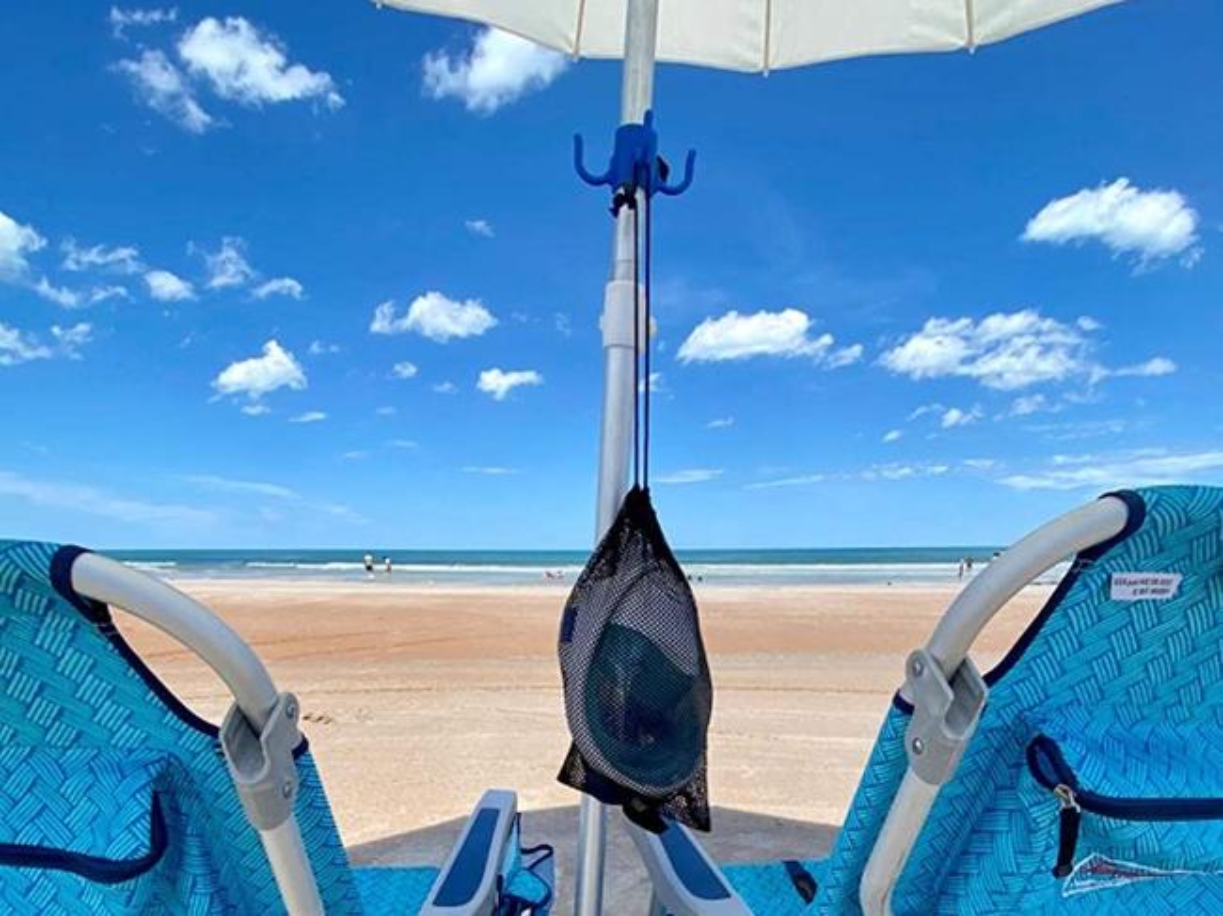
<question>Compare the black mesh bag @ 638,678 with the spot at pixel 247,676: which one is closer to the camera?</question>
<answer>the spot at pixel 247,676</answer>
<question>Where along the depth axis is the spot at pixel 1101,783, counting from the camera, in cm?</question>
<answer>87.9 cm</answer>
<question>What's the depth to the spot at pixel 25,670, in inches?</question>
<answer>32.6 in</answer>
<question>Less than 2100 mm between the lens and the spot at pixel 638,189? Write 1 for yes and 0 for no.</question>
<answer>1</answer>
